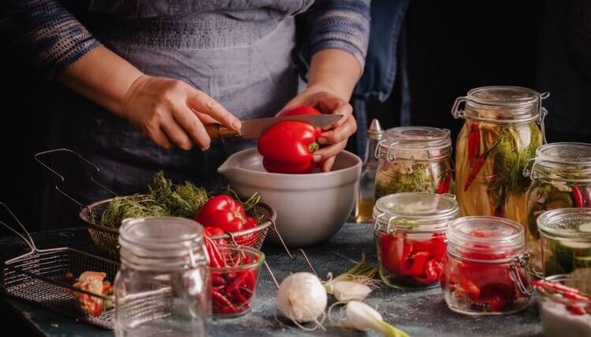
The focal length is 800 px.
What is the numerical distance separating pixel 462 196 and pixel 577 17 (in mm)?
967

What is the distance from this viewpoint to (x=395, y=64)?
2.44 metres

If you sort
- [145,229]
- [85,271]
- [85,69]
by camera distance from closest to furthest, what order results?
[145,229]
[85,271]
[85,69]

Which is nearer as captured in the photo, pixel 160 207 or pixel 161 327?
pixel 161 327

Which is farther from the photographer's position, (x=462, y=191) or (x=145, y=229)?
(x=462, y=191)

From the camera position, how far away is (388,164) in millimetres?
1514

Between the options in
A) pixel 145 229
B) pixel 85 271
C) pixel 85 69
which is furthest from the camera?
pixel 85 69

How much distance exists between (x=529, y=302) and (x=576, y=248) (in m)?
0.15

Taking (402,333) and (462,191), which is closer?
(402,333)

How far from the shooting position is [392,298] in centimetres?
131

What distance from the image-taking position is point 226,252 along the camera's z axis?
4.18 ft

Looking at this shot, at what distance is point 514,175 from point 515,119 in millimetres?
98

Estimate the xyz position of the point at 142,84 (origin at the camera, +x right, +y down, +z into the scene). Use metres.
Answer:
(-0.31, -0.17, 1.65)

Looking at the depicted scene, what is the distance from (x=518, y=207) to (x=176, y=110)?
0.66 meters

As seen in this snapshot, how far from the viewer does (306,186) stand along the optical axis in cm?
151

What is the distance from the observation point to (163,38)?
180 centimetres

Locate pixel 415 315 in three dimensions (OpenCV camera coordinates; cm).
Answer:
(19, 23, 124)

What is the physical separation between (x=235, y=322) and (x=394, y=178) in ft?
1.46

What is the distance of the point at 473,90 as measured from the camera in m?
1.51

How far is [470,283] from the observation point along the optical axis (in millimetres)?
1228

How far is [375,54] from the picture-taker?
242cm

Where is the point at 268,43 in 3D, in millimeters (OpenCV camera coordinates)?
(-65, -302, 1938)

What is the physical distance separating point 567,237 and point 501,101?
334 millimetres
